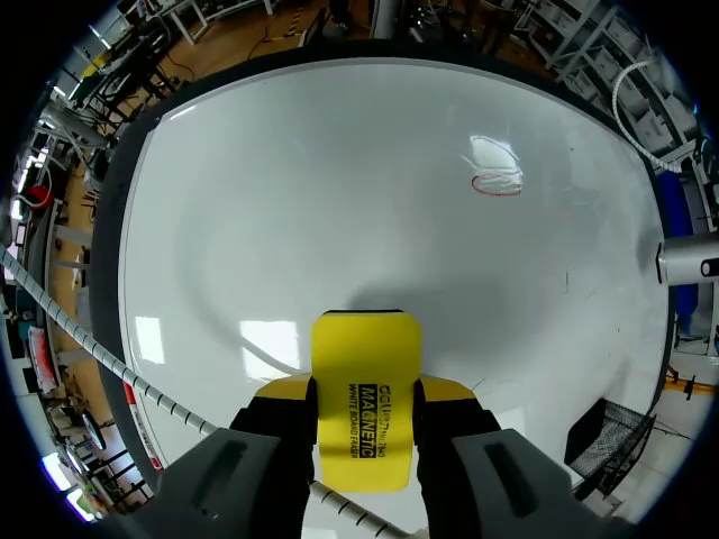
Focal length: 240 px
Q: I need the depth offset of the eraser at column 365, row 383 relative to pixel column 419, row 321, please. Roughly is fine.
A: -6 centimeters
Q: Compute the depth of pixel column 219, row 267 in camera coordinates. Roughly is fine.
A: 16 centimeters
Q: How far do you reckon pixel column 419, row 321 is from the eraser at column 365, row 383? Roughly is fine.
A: 7 centimeters
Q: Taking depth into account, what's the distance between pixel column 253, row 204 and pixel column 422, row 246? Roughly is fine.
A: 13 centimeters
